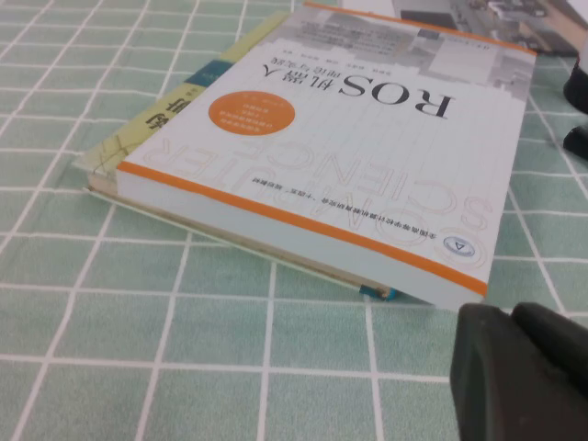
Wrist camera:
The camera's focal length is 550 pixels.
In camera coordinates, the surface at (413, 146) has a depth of 31.9 cm.
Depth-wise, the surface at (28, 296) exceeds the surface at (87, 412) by 4.6 cm.
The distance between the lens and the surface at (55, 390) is 24.1 cm.
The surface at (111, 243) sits 31.0 cm from the camera.
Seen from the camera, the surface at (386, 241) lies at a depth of 25.9 cm.
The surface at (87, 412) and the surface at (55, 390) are 1.9 cm apart.
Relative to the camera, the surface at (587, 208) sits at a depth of 34.5 cm.
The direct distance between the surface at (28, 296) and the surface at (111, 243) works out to 5.0 cm.
